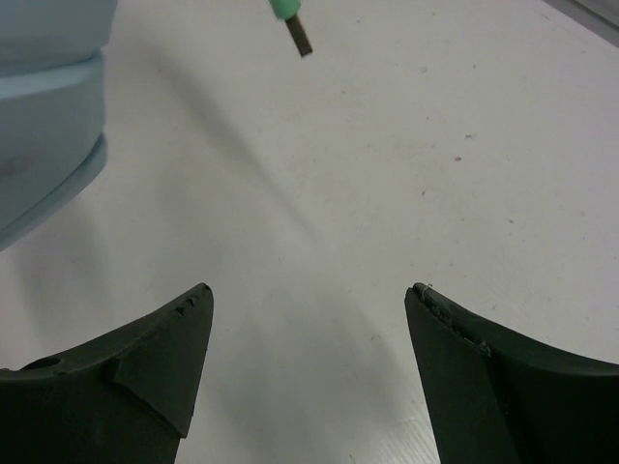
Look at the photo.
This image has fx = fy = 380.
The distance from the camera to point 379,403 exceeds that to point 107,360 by 7.3 in.
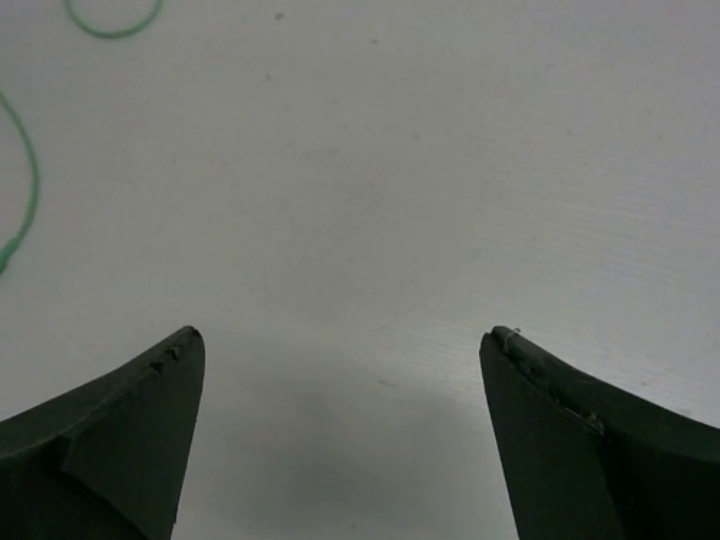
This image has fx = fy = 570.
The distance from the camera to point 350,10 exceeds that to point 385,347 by 2.1 in.
